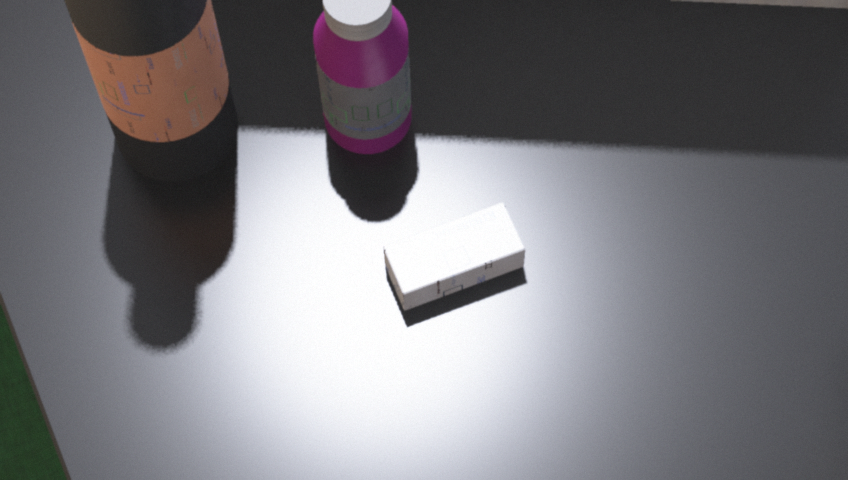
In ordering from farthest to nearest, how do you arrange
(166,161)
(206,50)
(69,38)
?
(69,38)
(166,161)
(206,50)

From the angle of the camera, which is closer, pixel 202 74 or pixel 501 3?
pixel 202 74

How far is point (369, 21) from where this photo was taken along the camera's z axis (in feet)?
2.456

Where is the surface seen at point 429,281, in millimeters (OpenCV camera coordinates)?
(2, 19, 789)

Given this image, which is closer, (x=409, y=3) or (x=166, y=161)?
(x=166, y=161)

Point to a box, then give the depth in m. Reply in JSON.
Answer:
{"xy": [454, 256], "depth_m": 0.794}

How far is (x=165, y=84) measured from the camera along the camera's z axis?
0.756m

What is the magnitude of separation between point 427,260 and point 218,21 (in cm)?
17.9

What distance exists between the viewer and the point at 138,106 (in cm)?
77.1

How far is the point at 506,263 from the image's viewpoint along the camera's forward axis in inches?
31.56

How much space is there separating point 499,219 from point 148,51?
0.181 meters

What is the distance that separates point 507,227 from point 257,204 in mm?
123

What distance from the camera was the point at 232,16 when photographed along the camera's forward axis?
34.48 inches

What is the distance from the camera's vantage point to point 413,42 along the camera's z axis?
2.846 feet

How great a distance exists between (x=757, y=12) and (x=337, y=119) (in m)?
0.223

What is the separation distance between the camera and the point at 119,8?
0.705 meters

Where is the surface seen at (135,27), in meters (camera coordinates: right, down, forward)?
(-0.119, -0.087, 0.712)

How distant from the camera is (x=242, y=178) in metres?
0.836
